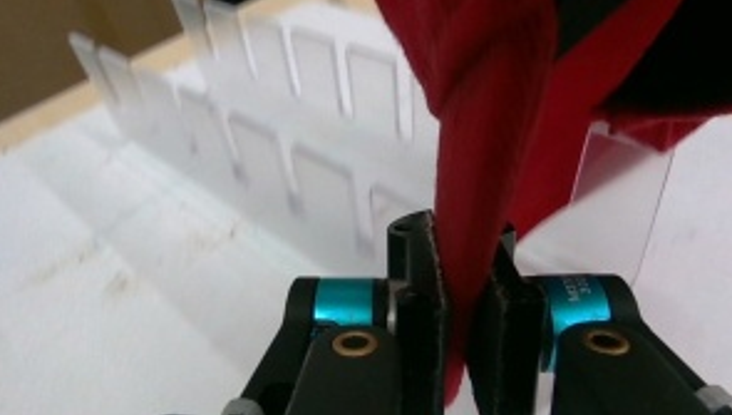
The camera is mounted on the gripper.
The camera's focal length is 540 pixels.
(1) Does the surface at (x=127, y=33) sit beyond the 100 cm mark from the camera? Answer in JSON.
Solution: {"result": true}
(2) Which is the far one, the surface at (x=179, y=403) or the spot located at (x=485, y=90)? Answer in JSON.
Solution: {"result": "surface at (x=179, y=403)"}
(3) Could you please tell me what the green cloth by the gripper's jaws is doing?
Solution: The cloth by the jaws is red rather than green, and it is hanging down with part of it held between them.
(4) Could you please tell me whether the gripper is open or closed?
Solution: Closed, around red fabric
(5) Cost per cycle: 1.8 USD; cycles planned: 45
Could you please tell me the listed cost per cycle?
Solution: 1.8 USD
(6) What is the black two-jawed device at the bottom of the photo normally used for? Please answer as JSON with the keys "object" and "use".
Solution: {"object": "gripper", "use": "grasping and holding objects"}
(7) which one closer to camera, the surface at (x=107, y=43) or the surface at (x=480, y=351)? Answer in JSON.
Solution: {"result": "surface at (x=480, y=351)"}
